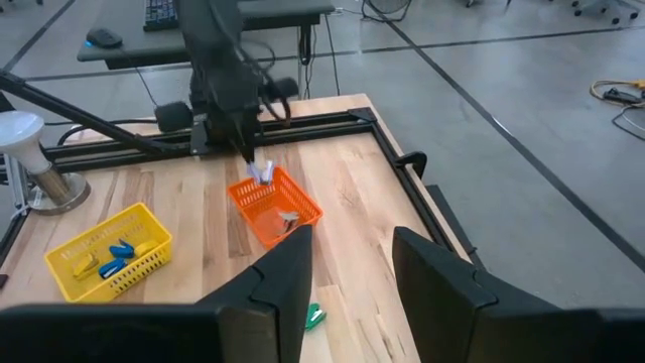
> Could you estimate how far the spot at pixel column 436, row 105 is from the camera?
About 252.2 cm.
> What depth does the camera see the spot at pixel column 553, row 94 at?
About 268.7 cm.
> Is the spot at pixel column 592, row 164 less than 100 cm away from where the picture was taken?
No.
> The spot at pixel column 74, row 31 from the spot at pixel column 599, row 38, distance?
About 555.8 cm.
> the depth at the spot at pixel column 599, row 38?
About 352.4 cm.
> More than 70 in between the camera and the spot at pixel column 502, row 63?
Yes.
